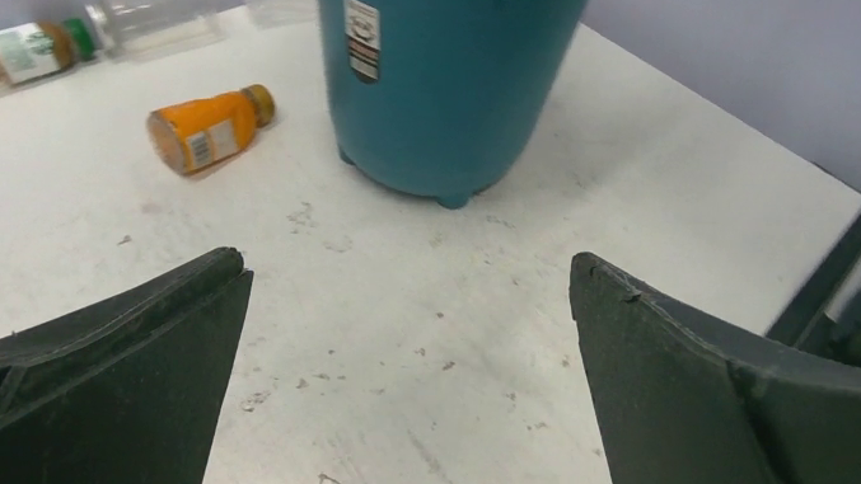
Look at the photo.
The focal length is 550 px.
Q1. Compared with the right side of the image, does the left side show less or more of the orange bottle at x=200, y=128?
A1. more

Q2. Looking from the bottom of the picture upward, is the cap at x=73, y=26 seen earlier than the orange bottle at x=200, y=128?
A2. no

